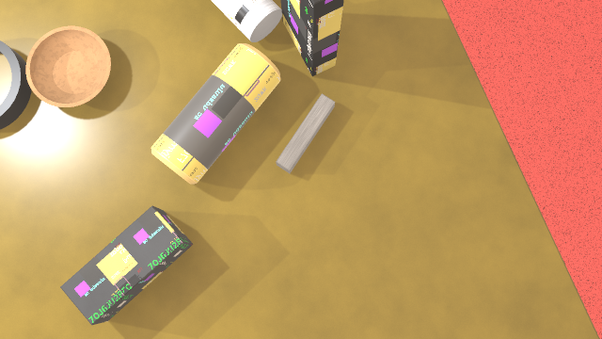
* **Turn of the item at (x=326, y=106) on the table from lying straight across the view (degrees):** 57°
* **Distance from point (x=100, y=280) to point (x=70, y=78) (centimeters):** 20.6 cm
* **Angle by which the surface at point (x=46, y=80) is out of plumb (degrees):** 48°
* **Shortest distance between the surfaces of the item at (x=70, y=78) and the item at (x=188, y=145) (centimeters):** 7.7 cm
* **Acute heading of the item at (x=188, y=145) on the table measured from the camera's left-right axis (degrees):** 52°
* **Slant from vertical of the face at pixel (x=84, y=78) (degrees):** 90°
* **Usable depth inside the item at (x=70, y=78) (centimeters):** 1.7 cm
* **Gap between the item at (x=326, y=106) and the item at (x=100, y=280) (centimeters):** 10.9 cm
